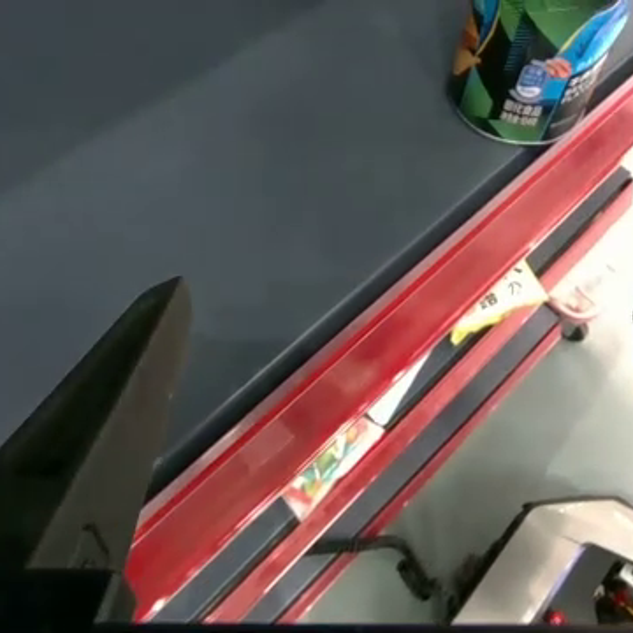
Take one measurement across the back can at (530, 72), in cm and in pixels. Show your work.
Real span ≈ 6.2 cm
Edges: (454, 72), (598, 72)
Span in the image = 598 - 454 = 144 px
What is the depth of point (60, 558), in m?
0.072
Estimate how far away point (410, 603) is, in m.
0.989
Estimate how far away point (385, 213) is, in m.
0.242
